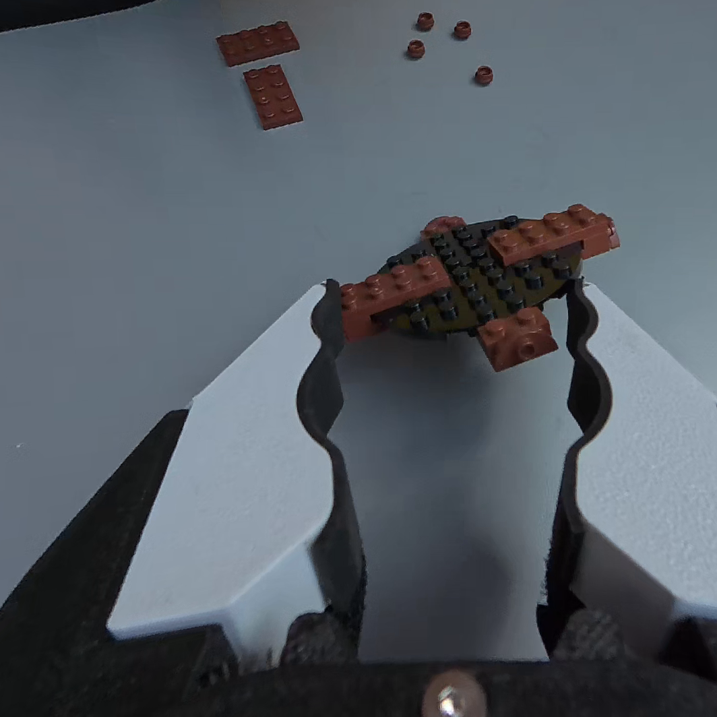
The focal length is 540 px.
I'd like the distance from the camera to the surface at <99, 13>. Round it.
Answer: 26 cm
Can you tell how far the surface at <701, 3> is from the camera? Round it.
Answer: 23 cm
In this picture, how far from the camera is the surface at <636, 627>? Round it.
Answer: 6 cm
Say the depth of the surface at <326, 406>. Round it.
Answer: 11 cm
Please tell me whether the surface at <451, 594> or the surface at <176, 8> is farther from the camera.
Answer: the surface at <176, 8>
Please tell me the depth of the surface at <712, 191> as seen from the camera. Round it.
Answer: 19 cm
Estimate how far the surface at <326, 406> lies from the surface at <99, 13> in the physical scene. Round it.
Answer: 25 cm
